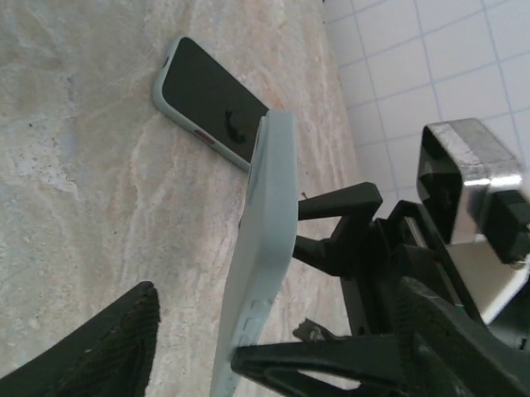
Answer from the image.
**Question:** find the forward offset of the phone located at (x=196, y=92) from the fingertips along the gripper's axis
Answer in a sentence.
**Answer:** Ignoring sideways offset, the phone located at (x=196, y=92) is ahead of the fingertips along the gripper's axis by 22.1 cm.

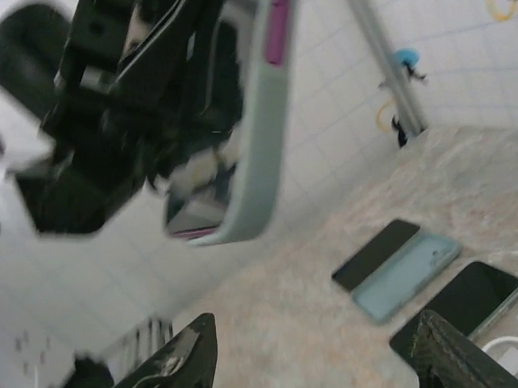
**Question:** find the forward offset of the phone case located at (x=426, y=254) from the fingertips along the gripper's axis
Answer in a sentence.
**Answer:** Ignoring sideways offset, the phone case located at (x=426, y=254) is ahead of the fingertips along the gripper's axis by 35.6 cm.

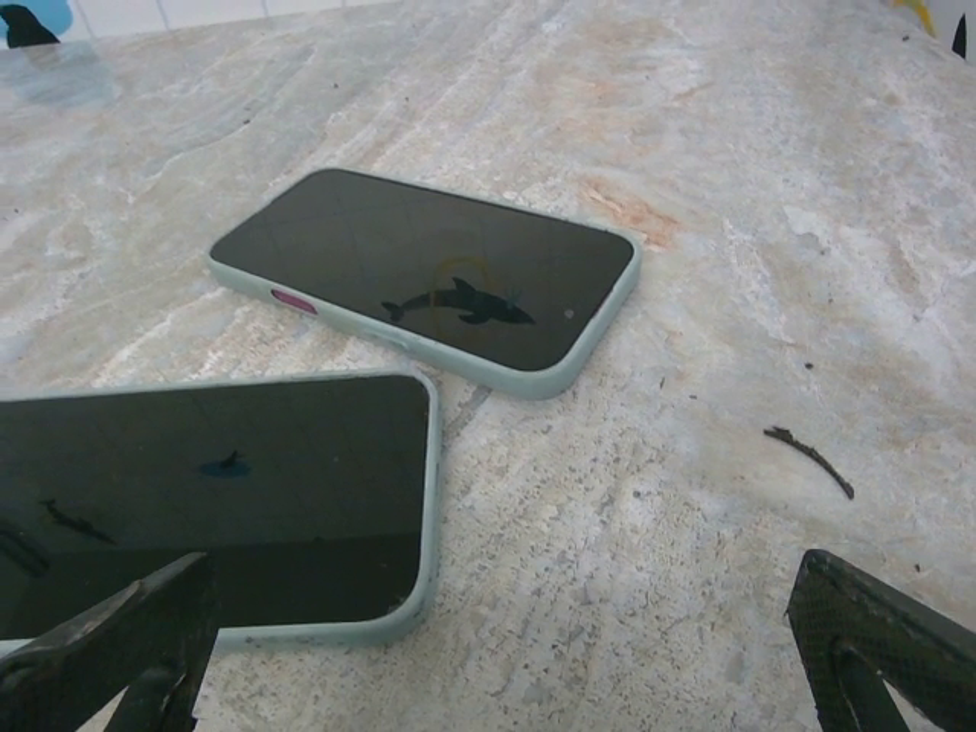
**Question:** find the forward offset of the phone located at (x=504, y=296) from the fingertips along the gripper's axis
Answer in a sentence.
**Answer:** Ignoring sideways offset, the phone located at (x=504, y=296) is ahead of the fingertips along the gripper's axis by 10.6 cm.

